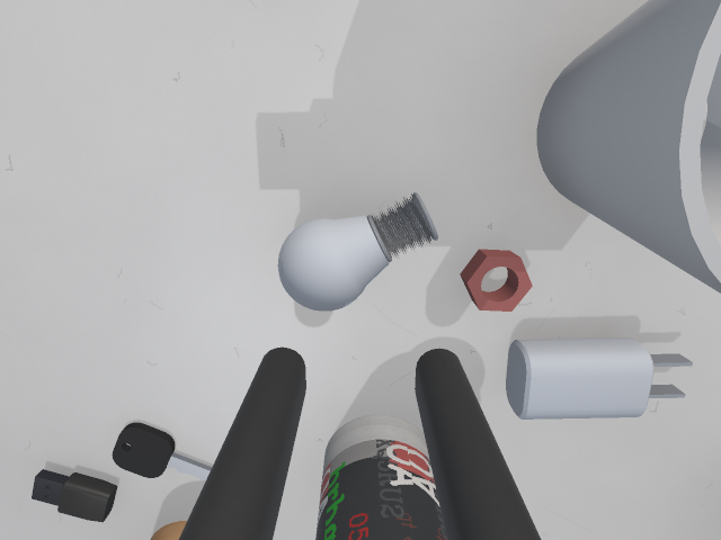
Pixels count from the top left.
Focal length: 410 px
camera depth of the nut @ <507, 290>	0.144 meters.
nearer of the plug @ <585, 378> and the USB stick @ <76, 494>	The plug.
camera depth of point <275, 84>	0.129 meters.
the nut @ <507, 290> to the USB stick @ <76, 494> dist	0.188 meters.
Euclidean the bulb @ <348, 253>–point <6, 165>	0.121 meters.
